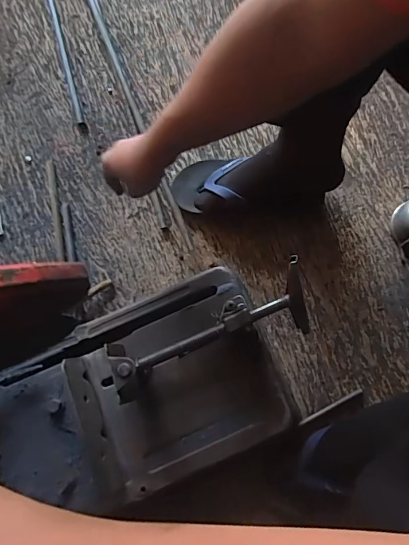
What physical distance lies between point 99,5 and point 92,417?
73.0 centimetres

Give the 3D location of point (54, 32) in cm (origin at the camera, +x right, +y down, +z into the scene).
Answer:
(-26.5, -44.3, 79.1)

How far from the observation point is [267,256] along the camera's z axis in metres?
0.656

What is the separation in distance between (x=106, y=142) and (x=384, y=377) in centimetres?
61.4

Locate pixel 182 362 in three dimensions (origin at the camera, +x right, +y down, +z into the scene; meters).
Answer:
(-0.023, 0.124, 0.582)

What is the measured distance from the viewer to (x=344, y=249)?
2.118ft

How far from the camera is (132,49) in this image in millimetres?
770

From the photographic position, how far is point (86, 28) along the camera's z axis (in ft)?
2.583

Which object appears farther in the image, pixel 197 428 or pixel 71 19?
pixel 71 19

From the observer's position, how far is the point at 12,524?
12.3cm

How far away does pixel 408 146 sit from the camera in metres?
0.657

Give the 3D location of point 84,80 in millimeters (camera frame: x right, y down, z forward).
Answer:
(-207, -350, 771)

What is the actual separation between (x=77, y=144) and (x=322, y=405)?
603mm

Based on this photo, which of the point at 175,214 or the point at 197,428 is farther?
the point at 175,214

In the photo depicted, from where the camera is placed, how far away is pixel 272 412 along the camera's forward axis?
1.825 ft

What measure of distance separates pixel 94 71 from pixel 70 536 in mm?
799

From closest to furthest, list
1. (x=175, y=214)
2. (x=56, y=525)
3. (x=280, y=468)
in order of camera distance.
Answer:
(x=56, y=525) < (x=280, y=468) < (x=175, y=214)

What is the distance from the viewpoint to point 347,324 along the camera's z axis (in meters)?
0.622

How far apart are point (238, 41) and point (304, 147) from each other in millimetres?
291

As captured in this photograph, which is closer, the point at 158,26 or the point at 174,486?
the point at 174,486

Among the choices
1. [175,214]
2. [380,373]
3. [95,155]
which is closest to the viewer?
[380,373]

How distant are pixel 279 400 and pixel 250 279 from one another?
0.646 ft

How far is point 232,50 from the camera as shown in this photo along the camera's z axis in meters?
0.305
